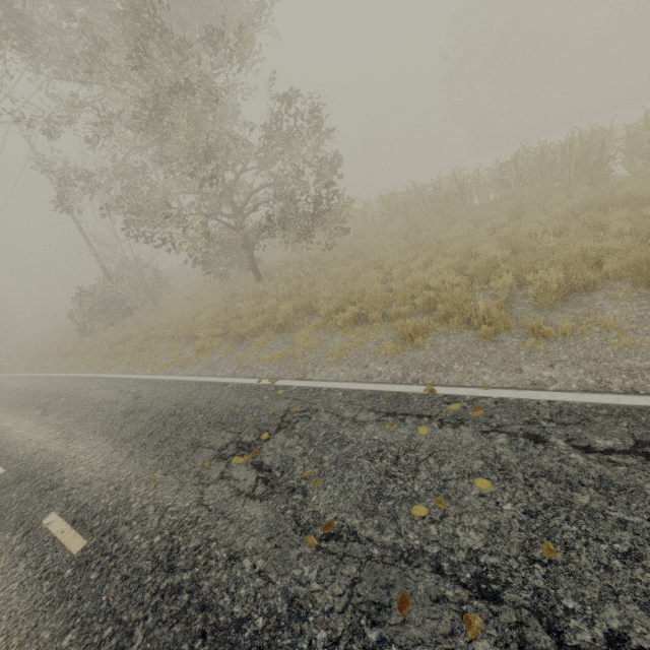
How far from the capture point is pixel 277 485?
4027mm

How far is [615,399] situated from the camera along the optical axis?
138 inches

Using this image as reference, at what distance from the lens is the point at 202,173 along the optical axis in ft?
31.0

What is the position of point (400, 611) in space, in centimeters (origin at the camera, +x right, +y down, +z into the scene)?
(57, 217, 246)

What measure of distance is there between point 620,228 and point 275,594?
852 centimetres

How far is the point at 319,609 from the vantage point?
267 cm

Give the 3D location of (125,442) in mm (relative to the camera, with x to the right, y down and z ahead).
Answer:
(-3965, 2331, 6457)

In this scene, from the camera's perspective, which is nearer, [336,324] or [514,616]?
[514,616]

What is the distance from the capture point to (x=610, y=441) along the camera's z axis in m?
3.09

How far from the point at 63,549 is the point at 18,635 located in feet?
3.17

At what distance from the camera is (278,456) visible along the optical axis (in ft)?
14.8

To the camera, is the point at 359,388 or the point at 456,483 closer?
the point at 456,483

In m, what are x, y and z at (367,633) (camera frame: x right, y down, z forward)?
(0.31, 2.30, 2.43)

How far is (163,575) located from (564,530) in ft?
12.8

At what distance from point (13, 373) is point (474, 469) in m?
26.6

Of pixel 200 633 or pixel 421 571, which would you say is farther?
pixel 200 633

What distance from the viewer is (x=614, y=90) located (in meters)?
26.2

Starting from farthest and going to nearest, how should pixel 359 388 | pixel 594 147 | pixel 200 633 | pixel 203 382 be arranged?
1. pixel 594 147
2. pixel 203 382
3. pixel 359 388
4. pixel 200 633

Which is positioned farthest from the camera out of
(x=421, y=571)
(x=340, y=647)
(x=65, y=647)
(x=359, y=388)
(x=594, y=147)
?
(x=594, y=147)

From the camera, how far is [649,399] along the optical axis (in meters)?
3.36

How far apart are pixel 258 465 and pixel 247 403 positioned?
1829 millimetres

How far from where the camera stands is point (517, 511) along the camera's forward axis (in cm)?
281

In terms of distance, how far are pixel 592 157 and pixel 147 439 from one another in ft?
48.1
